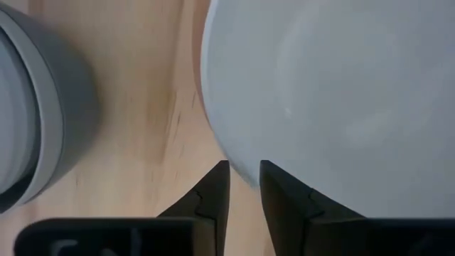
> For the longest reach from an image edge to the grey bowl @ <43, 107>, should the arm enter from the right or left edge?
right
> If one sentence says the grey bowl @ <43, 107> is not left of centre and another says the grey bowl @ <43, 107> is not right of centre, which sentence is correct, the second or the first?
the second
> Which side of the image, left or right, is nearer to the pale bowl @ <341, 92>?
right
